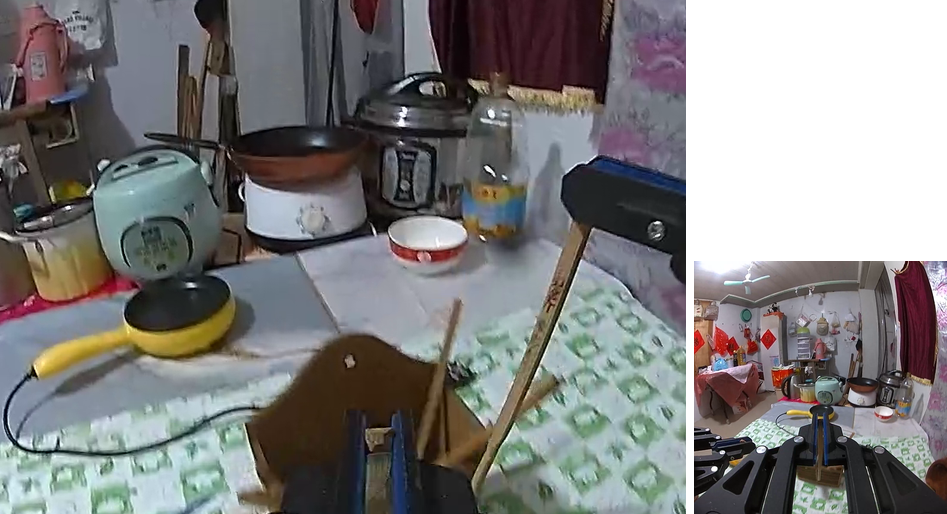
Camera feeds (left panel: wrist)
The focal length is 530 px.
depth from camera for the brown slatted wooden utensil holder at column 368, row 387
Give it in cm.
~34.7 centimeters.
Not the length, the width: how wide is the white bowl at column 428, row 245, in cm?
~11.4 centimeters.
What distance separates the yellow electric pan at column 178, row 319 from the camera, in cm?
~63.8 centimeters.
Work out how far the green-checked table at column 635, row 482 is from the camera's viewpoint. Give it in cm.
~43.6 centimeters.
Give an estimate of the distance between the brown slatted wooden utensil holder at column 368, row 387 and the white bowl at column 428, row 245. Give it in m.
~0.469 meters.
